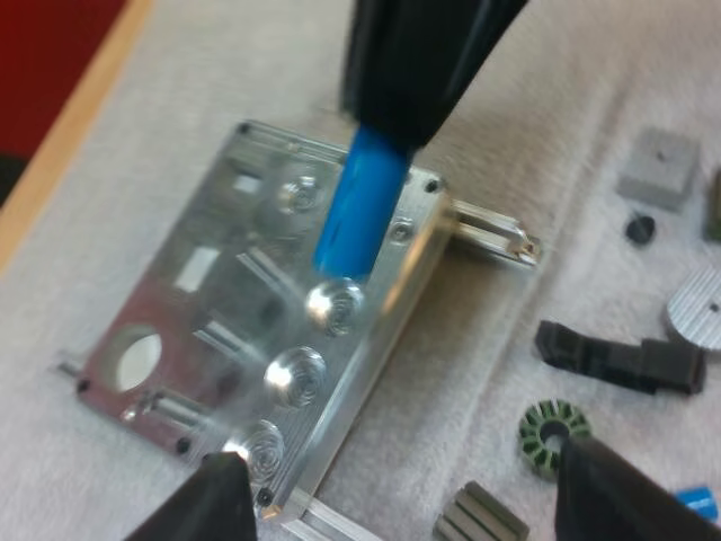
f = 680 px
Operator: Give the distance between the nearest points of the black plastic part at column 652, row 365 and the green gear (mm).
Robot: approximately 26 mm
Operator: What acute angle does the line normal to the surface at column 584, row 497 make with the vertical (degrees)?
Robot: approximately 70 degrees
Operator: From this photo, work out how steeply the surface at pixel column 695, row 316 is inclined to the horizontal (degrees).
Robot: approximately 16 degrees
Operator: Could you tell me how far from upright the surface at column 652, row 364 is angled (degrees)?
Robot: approximately 76 degrees
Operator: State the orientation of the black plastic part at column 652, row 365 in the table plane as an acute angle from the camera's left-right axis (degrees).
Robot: approximately 20 degrees
